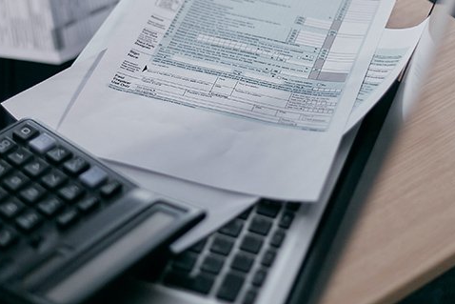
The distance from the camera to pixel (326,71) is 0.848m.
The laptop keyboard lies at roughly 0.723m from the camera.
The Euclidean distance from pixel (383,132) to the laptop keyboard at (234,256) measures 0.151m.
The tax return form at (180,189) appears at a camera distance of 0.780m.
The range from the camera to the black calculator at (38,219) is 0.725m.
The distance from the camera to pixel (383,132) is 0.803m.
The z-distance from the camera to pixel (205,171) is 0.790m.
